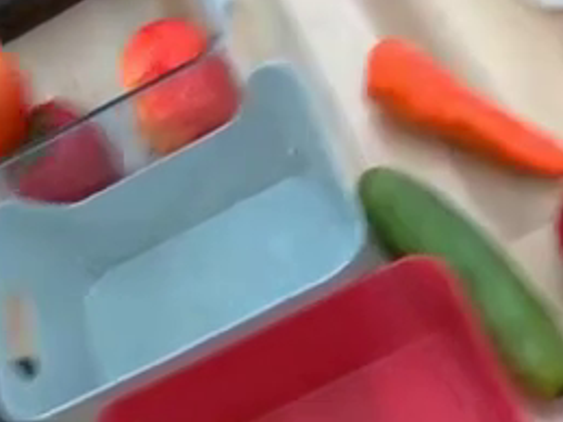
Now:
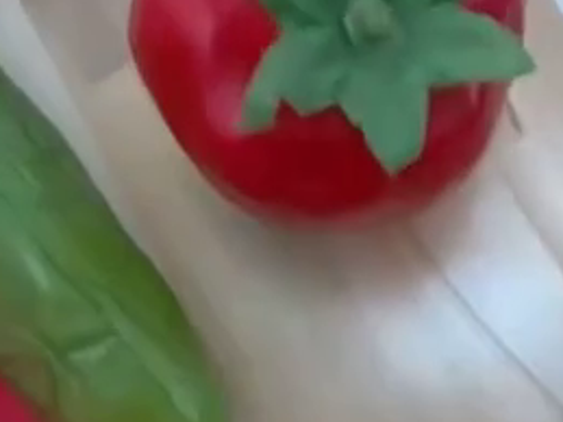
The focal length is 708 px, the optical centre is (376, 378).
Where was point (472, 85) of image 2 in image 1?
out of view
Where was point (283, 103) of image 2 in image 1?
out of view
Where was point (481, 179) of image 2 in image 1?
out of view
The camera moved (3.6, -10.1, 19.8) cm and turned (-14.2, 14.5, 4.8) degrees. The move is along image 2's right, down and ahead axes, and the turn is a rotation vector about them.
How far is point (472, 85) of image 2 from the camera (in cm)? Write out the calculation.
Match in image 1: out of view, so can't triangulate
Depth by eye ≈ 10.7 cm
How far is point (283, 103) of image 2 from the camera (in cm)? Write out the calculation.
Match in image 1: out of view, so can't triangulate
Depth by eye ≈ 10.1 cm
